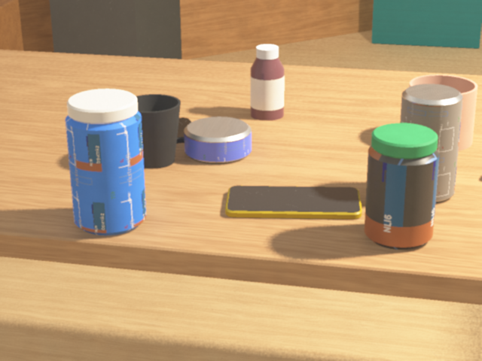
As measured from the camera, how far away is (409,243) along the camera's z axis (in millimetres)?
960

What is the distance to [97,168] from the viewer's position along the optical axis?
3.175 ft

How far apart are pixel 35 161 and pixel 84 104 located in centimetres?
25.7

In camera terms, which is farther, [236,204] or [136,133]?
[236,204]

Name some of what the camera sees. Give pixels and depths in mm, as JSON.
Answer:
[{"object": "bottle", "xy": [266, 84], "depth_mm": 1303}, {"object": "jar", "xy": [105, 161], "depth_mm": 965}]

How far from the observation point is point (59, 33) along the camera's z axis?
10.386 feet

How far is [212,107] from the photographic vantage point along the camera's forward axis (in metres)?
1.379

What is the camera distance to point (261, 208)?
104.3 centimetres

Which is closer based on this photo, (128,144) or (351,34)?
(128,144)

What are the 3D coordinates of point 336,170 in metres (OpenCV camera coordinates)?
(0.116, -0.012, 1.161)

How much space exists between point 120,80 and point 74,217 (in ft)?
1.731

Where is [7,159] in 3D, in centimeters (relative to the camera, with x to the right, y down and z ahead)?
(-29.3, -2.7, 120.3)

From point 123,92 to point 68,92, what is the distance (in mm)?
475

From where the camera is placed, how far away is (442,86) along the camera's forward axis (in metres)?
1.064

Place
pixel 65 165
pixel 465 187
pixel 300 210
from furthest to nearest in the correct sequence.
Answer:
1. pixel 65 165
2. pixel 465 187
3. pixel 300 210

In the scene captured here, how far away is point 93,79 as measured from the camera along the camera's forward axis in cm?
150.7

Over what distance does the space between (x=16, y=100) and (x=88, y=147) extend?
0.497m

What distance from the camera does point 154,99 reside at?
119.2 centimetres
